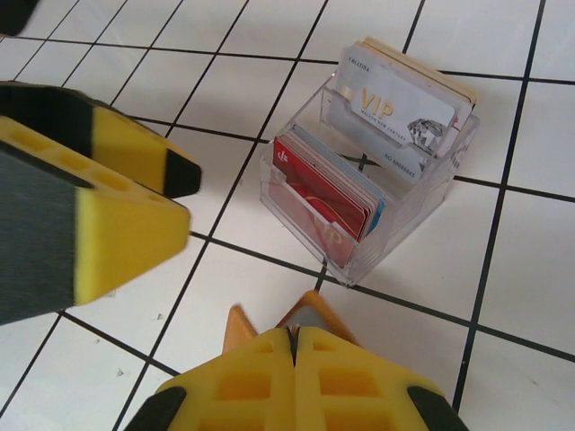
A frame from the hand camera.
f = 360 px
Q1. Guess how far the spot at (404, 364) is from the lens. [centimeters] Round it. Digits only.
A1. 22

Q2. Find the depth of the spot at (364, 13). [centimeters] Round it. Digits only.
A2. 36

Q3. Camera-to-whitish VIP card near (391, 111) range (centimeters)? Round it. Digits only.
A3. 22

